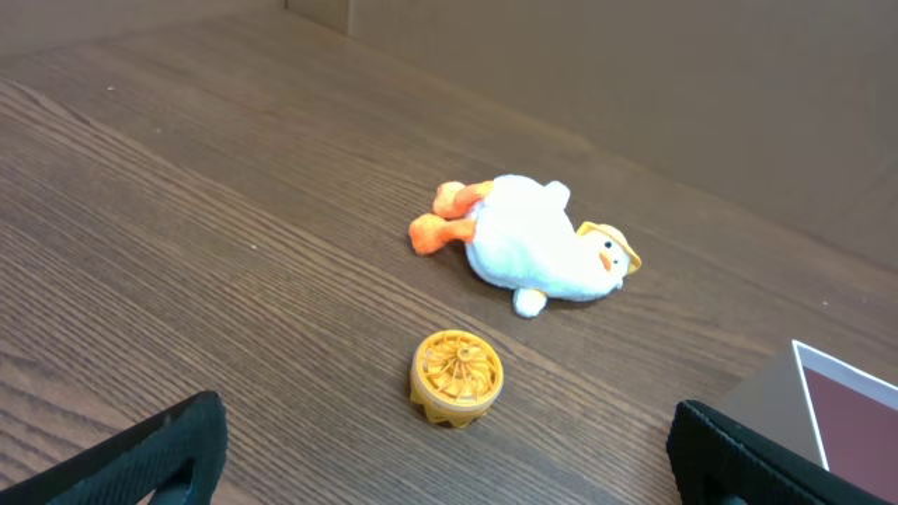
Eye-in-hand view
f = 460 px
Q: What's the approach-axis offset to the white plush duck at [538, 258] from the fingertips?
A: 205 millimeters
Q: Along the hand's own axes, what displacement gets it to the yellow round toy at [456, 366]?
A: 4 millimeters to the right / 93 millimeters down / 126 millimeters forward
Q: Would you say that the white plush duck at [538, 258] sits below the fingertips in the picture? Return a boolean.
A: false
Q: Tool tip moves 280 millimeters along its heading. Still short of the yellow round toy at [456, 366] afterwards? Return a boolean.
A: false
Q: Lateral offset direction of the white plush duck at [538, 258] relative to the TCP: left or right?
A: right
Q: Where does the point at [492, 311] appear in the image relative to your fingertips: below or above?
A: above
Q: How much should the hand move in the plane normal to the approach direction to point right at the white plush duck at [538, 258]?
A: 59 millimeters to the right / 66 millimeters down
